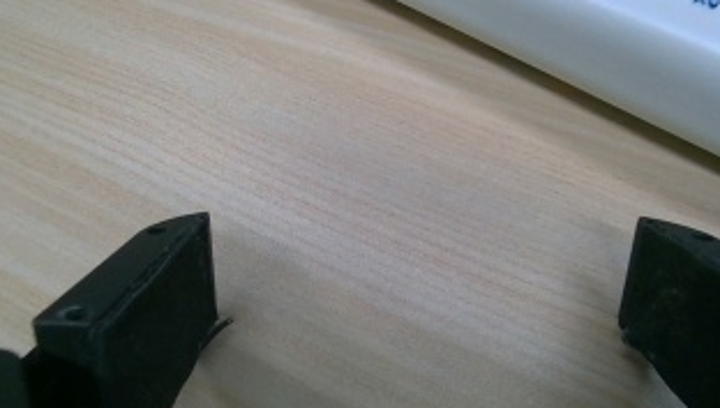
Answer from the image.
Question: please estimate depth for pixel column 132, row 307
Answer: 6.1 cm.

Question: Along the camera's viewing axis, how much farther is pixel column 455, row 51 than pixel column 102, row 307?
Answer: 7.7 cm.

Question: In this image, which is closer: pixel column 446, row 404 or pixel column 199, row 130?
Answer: Pixel column 446, row 404.

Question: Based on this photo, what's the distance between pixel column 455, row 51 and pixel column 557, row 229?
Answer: 5.6 cm.

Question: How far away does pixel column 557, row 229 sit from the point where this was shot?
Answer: 10.9 cm.

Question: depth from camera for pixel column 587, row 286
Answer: 10.3 cm.

